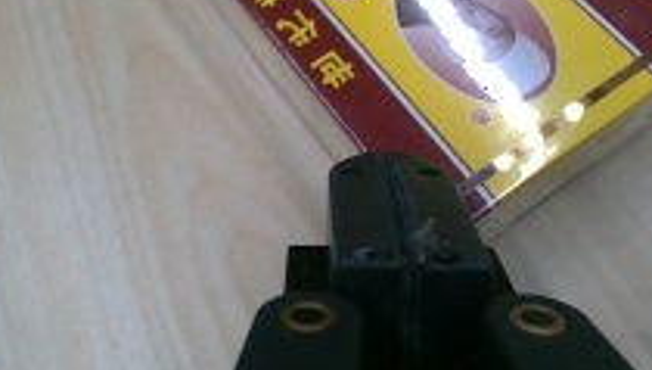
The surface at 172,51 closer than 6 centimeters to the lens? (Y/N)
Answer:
N
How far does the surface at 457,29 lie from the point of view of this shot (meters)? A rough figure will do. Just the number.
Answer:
0.12
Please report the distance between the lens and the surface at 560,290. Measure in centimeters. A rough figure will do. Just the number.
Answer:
12
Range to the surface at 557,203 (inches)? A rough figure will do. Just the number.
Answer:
5
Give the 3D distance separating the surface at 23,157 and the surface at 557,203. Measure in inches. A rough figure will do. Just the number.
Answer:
4
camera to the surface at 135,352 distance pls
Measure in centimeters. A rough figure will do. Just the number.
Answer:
13
